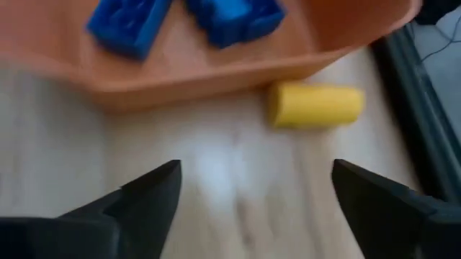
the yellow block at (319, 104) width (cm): 3.0
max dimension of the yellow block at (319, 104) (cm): 7.1
